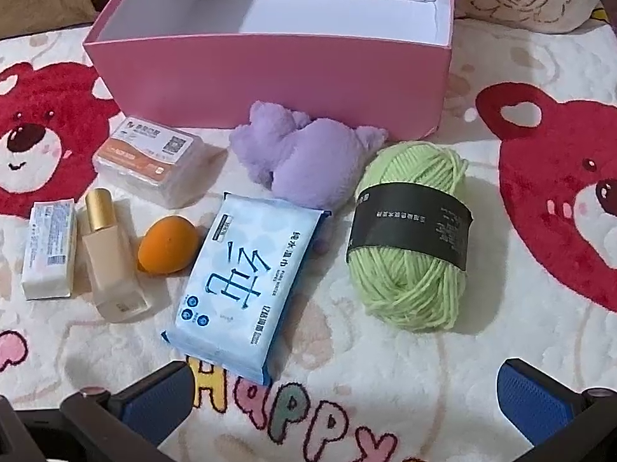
Counting items across the picture from one side, which side, right or left, should you count from for the green yarn ball to be counted before the blue wet-wipe pack?
Answer: right
With scissors working down from the picture's top, which of the purple plush or the green yarn ball do they reach first?
Answer: the purple plush
Would moving the green yarn ball leftward in the camera view bring it horizontally closer to the purple plush?
Answer: yes
